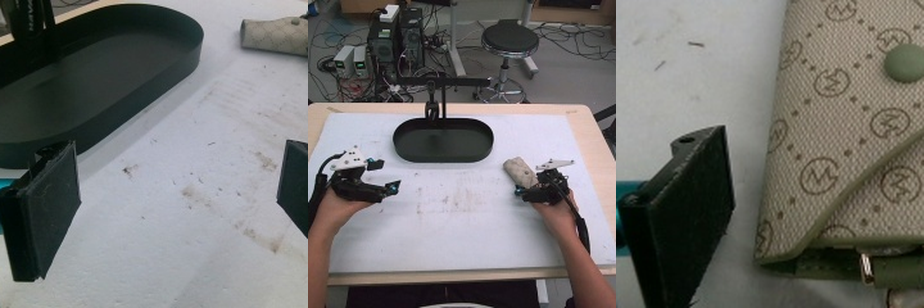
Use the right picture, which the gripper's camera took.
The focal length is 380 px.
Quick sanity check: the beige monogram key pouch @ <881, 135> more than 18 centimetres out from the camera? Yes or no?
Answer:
no
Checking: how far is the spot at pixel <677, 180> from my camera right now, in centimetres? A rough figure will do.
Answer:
Estimated at 7 centimetres.
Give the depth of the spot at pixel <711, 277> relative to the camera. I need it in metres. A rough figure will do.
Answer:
The depth is 0.10 metres.
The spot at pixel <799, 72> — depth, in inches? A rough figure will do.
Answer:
4 inches or so.
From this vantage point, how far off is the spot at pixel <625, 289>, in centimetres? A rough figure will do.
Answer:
It's roughly 10 centimetres from the lens.
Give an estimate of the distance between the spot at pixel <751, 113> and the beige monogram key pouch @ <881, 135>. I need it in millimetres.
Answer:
Around 52 millimetres.
